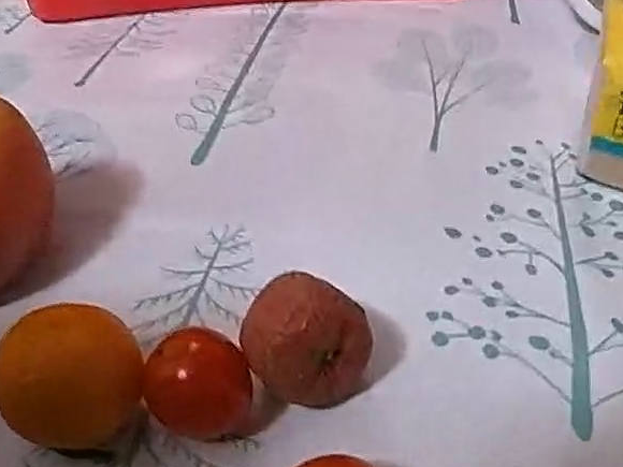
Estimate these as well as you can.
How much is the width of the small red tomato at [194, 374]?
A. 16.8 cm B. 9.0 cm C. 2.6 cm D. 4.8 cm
C
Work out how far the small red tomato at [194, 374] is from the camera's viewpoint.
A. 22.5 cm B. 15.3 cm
B
